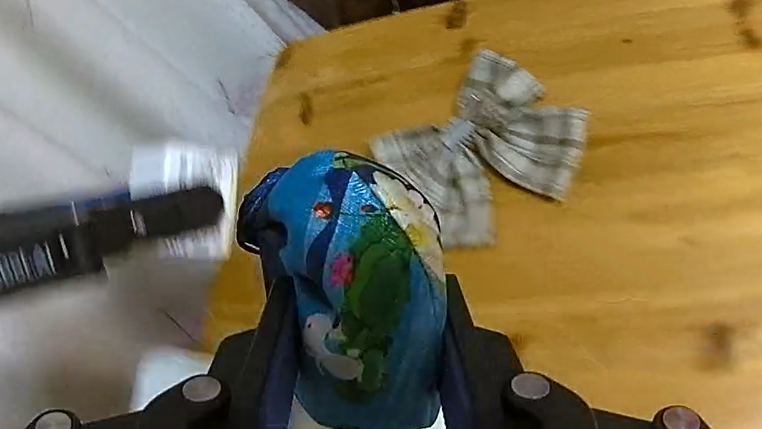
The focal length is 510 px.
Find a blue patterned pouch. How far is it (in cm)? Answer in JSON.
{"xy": [360, 252], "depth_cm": 10.2}
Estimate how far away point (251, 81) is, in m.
0.726
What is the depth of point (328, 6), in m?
1.151
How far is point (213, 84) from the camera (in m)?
0.666
